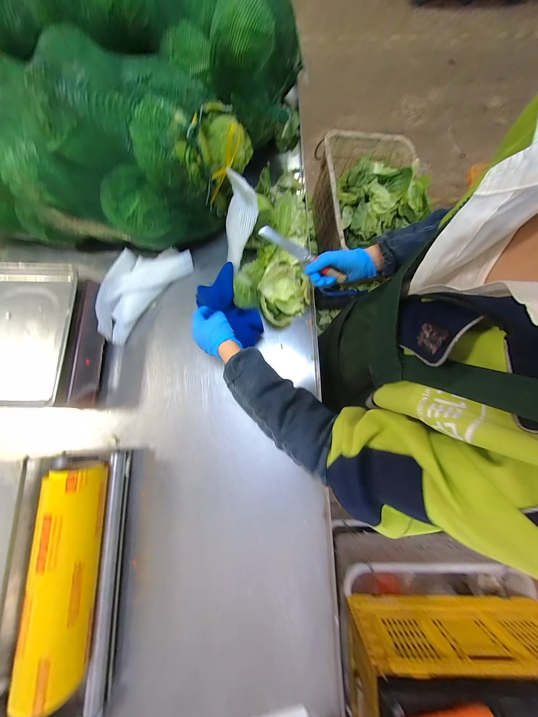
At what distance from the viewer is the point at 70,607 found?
0.413 m

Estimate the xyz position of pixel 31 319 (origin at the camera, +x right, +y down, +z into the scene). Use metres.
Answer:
(-0.558, -0.093, 0.540)

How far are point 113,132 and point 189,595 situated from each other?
96.8cm

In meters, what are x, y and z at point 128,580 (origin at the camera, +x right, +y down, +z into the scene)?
(-0.320, 0.506, 0.526)

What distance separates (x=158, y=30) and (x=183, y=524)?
1064 millimetres

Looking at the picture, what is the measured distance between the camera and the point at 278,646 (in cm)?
50.1

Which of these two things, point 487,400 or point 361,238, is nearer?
point 487,400

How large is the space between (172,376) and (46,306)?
0.328m

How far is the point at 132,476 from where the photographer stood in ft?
1.851

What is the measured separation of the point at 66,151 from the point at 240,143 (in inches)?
13.57

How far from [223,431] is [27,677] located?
0.473m

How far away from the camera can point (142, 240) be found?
1.774 ft

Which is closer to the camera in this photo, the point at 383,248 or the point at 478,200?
the point at 478,200

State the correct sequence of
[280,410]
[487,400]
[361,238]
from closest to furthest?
1. [487,400]
2. [280,410]
3. [361,238]

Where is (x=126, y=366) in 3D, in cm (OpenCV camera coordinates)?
(-38.4, 2.0, 62.2)

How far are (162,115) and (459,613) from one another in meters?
1.454

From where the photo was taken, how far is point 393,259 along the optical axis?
43.9cm

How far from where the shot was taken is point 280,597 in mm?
525

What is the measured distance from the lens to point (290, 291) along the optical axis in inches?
23.09

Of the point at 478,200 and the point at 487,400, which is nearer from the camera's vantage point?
the point at 487,400

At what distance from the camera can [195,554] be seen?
0.555 metres

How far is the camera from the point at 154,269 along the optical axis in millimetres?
613

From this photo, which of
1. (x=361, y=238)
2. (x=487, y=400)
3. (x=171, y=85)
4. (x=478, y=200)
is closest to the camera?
(x=487, y=400)
